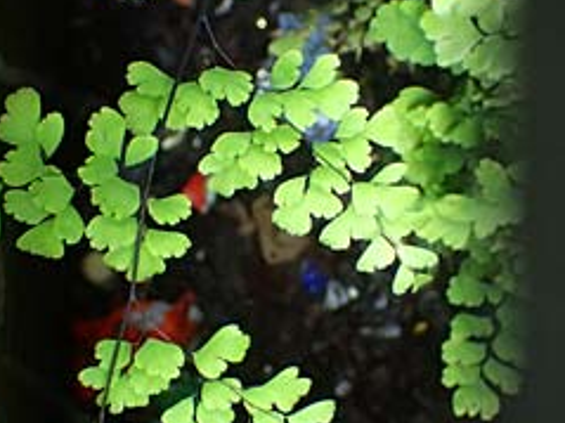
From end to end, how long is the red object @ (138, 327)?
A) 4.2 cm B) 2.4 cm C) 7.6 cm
A)
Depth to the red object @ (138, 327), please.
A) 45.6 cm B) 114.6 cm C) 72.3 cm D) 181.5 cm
C)
